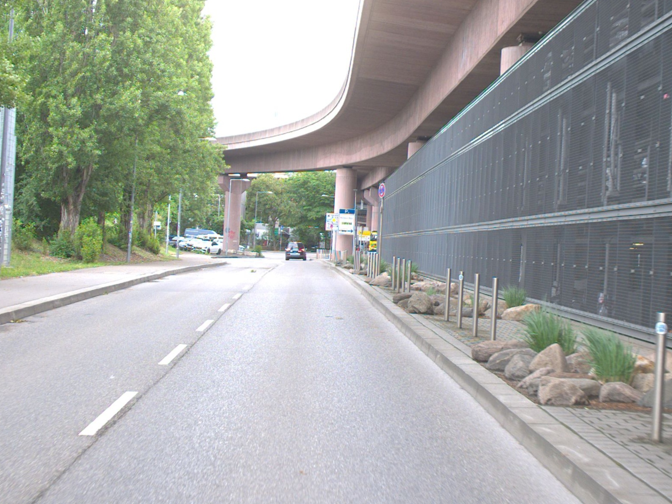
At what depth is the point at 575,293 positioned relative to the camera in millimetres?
28417

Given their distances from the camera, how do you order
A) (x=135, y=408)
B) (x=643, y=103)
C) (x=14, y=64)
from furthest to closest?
(x=14, y=64), (x=643, y=103), (x=135, y=408)

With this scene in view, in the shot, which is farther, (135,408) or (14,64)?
(14,64)

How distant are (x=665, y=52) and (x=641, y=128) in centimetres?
183

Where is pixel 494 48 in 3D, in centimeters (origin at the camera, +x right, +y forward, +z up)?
(549, 5127, 700)

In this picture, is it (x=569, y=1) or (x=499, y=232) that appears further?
(x=499, y=232)

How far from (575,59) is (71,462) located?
21.6m

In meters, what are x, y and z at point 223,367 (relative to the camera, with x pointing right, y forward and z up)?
(-1.32, 17.28, -1.34)

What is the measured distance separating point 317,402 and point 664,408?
3.30 meters

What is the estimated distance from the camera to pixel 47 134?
2449 inches

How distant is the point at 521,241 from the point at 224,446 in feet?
86.6

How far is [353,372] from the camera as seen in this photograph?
17033mm

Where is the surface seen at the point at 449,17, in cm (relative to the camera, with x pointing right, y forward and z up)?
(446, 5807, 917)

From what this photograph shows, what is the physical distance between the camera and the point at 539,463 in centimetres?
1040

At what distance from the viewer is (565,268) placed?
98.2ft

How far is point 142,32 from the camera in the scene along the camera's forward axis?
61.9 m

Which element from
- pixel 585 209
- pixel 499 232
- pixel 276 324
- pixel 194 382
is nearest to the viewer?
pixel 194 382

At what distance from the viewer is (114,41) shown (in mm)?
61126

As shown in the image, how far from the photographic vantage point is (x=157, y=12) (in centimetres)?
6258

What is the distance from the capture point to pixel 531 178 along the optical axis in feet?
116

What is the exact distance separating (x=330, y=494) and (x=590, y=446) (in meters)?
2.15

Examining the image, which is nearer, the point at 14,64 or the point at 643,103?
the point at 643,103

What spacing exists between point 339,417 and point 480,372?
332cm
